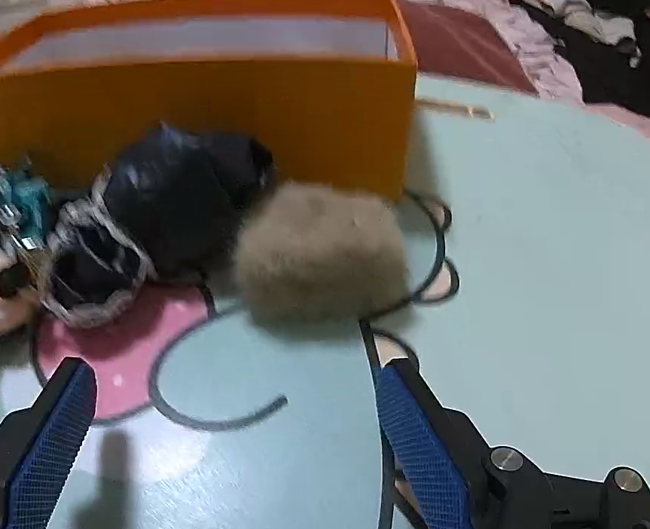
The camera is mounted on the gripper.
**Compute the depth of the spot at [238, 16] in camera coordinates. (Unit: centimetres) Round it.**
26 cm

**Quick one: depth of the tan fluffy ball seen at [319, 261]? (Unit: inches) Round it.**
6 in

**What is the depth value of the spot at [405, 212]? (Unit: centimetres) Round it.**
21 cm

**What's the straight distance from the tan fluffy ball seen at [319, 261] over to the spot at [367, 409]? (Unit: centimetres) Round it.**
5 cm

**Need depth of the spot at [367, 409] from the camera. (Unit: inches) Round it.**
6 in

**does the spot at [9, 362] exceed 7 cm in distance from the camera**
yes

